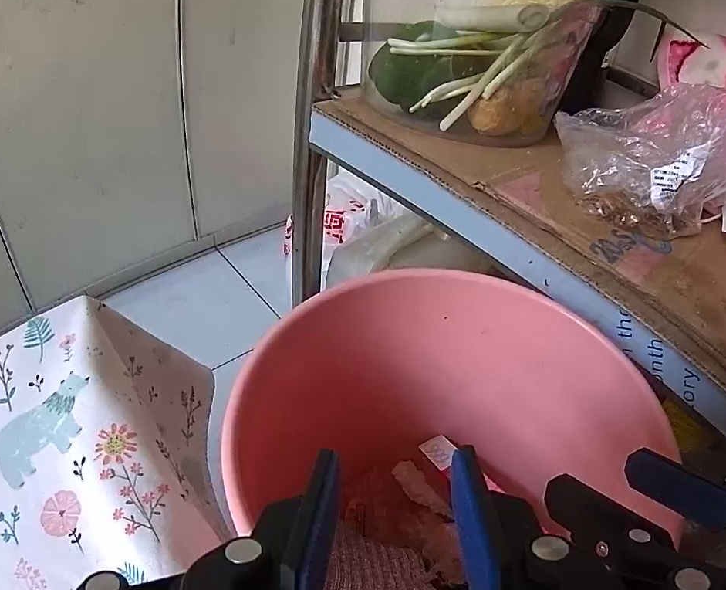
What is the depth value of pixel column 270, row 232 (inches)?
45.1 inches from the camera.

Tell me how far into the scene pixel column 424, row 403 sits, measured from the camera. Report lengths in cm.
Close to 34.1 centimetres.

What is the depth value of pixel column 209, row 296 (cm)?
Roughly 97.8 centimetres.

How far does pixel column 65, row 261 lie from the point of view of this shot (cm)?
The camera is 81.3 centimetres from pixel column 65, row 261.

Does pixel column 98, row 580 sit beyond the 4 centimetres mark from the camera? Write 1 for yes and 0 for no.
1

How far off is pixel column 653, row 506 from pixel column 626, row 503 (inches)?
Looks like 1.2 inches.

